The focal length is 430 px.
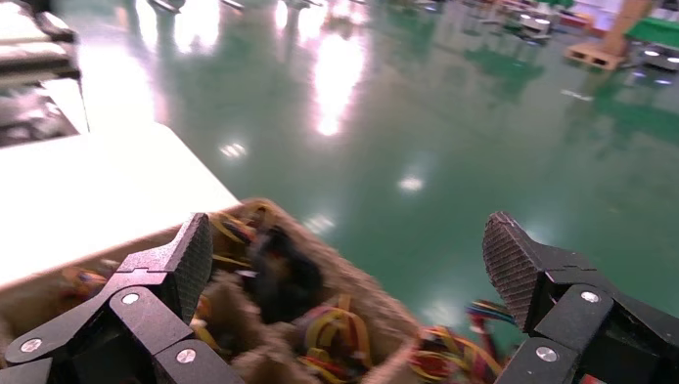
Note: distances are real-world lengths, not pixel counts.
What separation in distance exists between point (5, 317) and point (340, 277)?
1.000 ft

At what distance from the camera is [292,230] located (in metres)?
0.470

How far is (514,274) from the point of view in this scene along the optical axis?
12.8cm

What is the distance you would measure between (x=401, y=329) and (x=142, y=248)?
27.3cm

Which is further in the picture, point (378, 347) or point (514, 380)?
point (378, 347)

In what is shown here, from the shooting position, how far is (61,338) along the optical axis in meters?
0.084

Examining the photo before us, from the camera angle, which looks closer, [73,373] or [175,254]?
[73,373]

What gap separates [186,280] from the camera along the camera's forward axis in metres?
0.119

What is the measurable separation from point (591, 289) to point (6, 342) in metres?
0.413

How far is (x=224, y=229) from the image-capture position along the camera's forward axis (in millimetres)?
459

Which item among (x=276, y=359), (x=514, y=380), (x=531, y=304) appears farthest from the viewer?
(x=276, y=359)

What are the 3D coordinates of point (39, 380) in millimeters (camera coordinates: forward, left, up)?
(73, 54, -34)

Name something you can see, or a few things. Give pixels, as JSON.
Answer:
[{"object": "blurred wires", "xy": [467, 354]}]

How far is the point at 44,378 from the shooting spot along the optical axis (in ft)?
0.242

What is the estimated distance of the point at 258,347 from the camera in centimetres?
37.8

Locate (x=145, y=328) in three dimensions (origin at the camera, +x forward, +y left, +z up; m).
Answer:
(0.086, 0.041, -0.029)

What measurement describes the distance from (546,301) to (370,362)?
307mm

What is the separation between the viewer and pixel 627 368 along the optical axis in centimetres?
9.5
